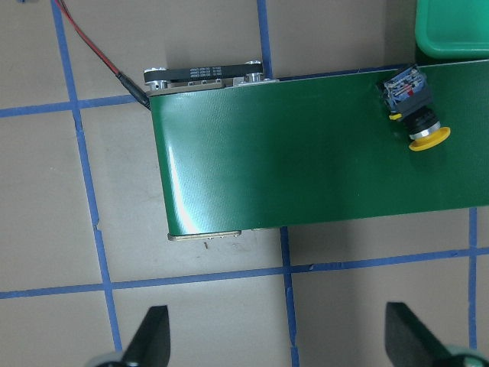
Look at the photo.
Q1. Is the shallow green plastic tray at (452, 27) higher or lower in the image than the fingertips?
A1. Higher

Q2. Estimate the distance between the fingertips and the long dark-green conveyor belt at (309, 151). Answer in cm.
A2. 23.1cm

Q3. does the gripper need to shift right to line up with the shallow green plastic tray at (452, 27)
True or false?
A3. True

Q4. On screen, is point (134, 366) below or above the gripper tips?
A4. Below

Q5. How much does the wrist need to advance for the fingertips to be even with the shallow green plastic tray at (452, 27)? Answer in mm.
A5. 272mm

